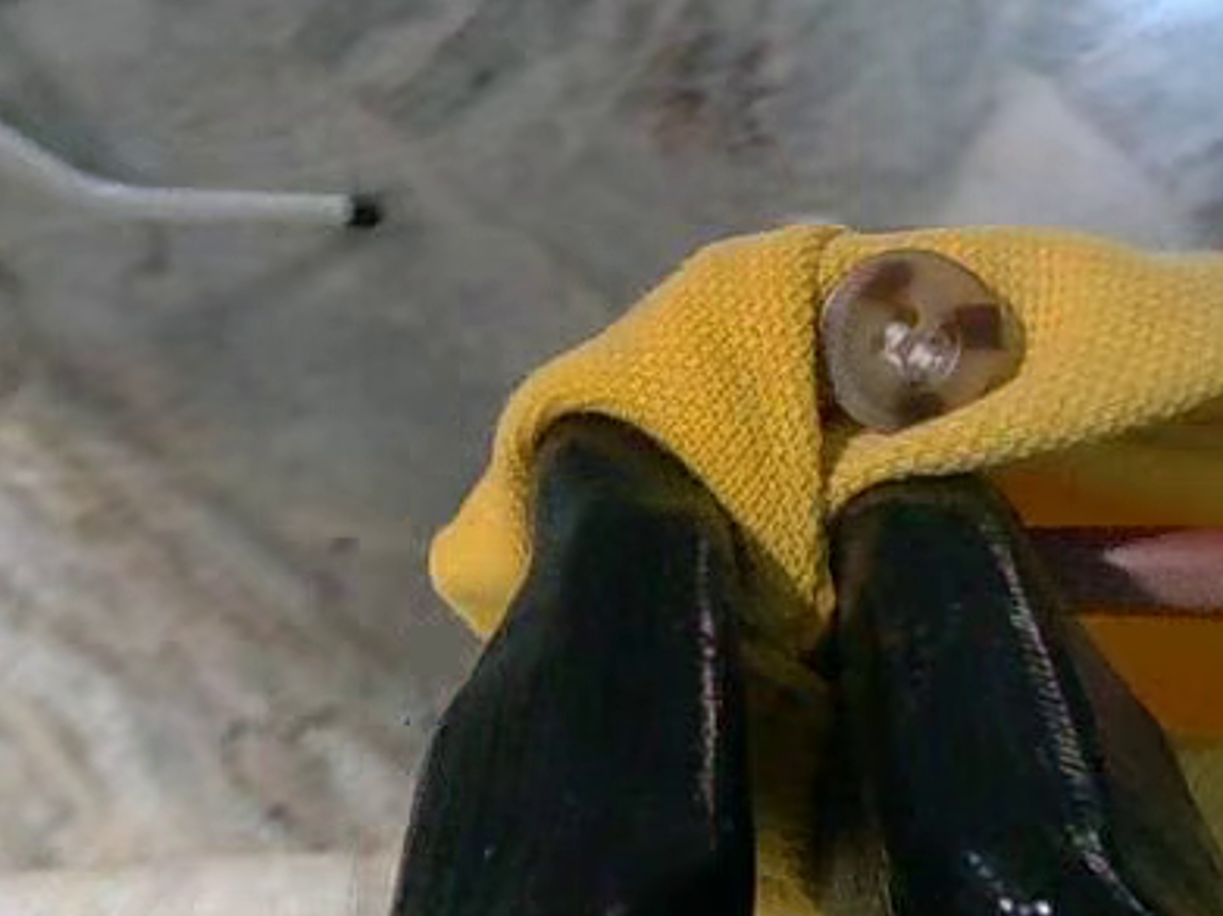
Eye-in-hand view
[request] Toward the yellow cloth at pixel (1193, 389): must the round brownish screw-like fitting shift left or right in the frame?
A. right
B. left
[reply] A. right
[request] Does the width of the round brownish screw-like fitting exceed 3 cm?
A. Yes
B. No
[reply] B. No
